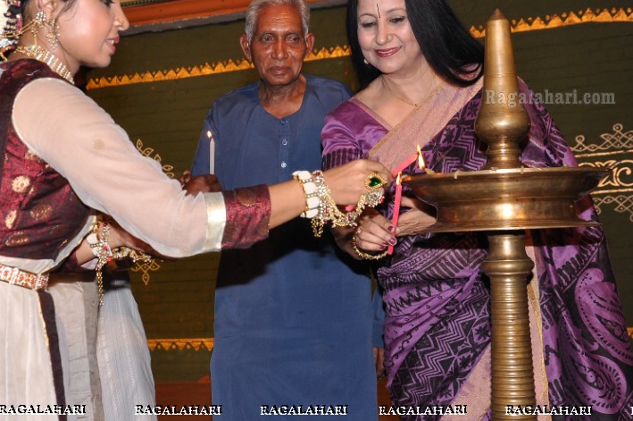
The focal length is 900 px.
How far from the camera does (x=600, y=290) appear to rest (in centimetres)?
257

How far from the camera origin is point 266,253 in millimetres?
3561

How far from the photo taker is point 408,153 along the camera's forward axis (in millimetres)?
2766

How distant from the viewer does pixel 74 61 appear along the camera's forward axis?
236 cm

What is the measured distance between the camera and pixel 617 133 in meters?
7.35

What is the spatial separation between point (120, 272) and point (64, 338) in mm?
839

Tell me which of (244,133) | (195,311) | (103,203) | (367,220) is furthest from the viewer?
(195,311)

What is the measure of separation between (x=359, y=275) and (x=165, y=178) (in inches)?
60.5

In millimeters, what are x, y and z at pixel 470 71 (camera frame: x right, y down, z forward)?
(481, -434, 2830)

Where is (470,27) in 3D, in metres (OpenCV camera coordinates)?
(1.31, -1.56, 7.71)

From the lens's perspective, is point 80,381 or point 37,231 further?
point 80,381

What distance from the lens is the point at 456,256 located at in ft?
8.74

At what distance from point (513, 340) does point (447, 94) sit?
1276mm

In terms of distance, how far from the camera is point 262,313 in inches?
138

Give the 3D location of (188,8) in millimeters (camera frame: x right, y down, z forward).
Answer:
(-1206, -1906, 8505)

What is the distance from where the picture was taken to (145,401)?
2.98m

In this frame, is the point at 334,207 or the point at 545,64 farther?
the point at 545,64

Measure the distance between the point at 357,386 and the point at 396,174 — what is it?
144 cm

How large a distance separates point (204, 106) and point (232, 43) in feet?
2.16

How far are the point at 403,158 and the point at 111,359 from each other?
1.13 m

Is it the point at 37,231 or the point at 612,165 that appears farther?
the point at 612,165

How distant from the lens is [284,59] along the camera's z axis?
3.59 m

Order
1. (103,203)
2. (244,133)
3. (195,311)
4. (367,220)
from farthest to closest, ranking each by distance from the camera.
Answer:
1. (195,311)
2. (244,133)
3. (367,220)
4. (103,203)
